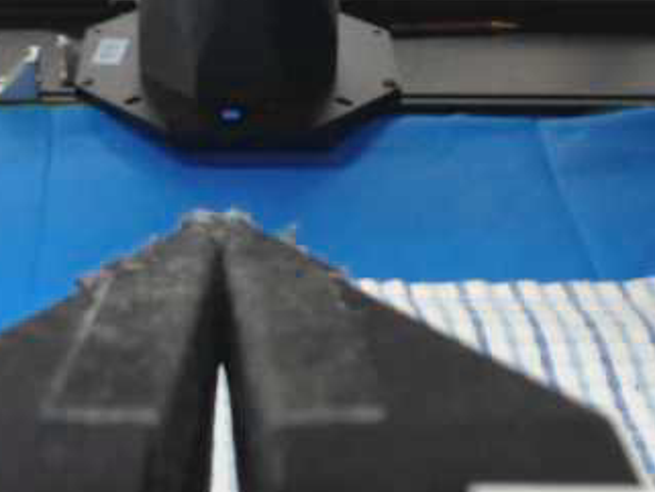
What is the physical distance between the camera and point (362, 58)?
790mm

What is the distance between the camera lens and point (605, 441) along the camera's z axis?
0.280 ft

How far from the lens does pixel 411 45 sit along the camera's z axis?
85.1cm

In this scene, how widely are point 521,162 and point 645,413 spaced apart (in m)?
0.656

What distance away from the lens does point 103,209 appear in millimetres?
672

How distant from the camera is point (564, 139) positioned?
29.75 inches

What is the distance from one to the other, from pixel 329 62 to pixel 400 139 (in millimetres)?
61

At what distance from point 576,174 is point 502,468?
65.9 centimetres

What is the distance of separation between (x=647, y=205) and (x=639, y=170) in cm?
3.4

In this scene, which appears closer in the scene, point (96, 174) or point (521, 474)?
point (521, 474)

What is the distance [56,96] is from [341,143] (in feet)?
0.565

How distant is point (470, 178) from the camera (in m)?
0.719

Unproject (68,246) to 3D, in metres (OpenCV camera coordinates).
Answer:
(-0.128, 0.000, 0.643)

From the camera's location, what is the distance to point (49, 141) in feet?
2.377

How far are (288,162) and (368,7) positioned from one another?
20.0 cm

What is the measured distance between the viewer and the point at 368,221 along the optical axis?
675 mm

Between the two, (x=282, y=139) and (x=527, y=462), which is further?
(x=282, y=139)

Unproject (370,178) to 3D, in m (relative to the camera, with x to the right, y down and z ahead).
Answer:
(0.022, -0.036, 0.710)

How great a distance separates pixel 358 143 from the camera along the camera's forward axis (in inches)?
29.17

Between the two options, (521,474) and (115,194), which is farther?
(115,194)

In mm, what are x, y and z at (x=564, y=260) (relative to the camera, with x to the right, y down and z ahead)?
(115, 7, 661)
